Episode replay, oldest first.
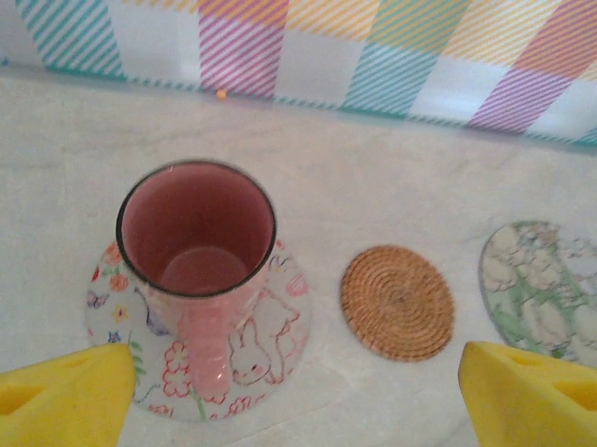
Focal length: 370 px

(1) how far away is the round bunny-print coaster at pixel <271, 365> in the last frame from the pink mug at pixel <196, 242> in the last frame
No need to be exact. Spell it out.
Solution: Eleven centimetres
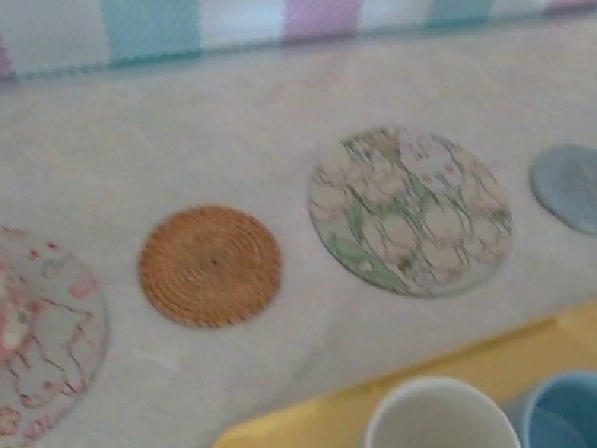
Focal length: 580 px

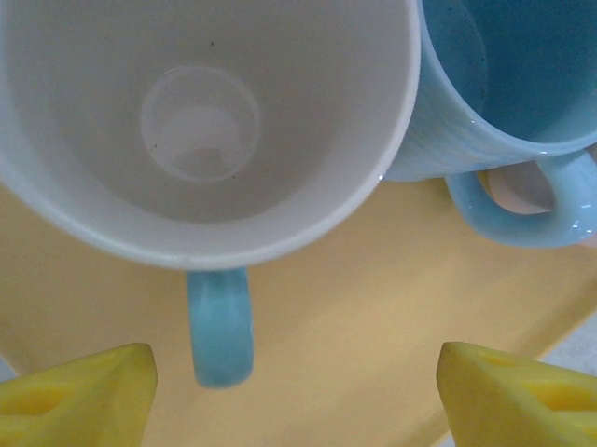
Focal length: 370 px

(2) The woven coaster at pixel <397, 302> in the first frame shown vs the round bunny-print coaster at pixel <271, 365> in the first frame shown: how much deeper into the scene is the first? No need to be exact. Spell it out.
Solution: Four centimetres
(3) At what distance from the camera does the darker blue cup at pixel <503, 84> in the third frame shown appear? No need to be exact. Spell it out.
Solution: Seventeen centimetres
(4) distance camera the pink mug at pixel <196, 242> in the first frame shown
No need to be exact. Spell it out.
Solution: Thirty centimetres
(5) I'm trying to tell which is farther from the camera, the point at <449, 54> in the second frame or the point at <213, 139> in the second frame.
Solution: The point at <449, 54> in the second frame
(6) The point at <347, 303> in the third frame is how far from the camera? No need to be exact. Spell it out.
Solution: Eighteen centimetres
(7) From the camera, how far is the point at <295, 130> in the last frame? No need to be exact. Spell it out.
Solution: Twelve centimetres
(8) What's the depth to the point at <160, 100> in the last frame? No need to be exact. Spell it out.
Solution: Fifteen centimetres
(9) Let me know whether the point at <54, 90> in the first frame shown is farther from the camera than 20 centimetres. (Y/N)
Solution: Y
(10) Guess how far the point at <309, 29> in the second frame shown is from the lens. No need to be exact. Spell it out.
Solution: Sixty-three centimetres
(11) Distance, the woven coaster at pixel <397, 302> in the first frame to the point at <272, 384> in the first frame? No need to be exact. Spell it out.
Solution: Thirteen centimetres
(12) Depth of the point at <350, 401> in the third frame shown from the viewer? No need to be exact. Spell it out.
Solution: Nineteen centimetres
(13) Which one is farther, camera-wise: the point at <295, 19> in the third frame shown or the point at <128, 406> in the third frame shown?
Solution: The point at <295, 19> in the third frame shown
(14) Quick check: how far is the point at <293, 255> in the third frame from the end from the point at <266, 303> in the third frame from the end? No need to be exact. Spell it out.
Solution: Five centimetres
